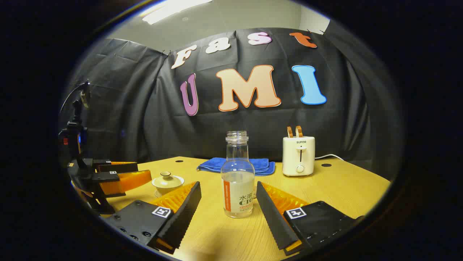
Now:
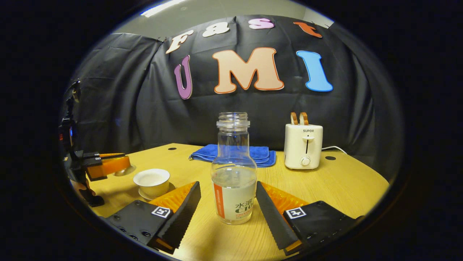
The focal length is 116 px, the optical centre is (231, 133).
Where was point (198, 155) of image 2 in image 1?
[205, 166]
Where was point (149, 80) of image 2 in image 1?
[156, 95]
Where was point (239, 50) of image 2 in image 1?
[240, 68]
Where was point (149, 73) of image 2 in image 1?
[156, 88]
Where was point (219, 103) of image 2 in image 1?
[223, 120]
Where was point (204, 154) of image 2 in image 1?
[210, 165]
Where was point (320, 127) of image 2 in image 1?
[312, 138]
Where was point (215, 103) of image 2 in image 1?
[219, 120]
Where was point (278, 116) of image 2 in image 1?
[276, 130]
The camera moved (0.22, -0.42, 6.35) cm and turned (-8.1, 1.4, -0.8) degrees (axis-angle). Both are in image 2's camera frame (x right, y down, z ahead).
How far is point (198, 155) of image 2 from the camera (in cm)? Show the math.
Same point in image 1: (205, 166)
Lens distortion: too large to triangulate
Depth: about 49.0 cm
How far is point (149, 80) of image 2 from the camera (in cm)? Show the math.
Same point in image 1: (156, 95)
Lens distortion: too large to triangulate
Depth: about 73.2 cm
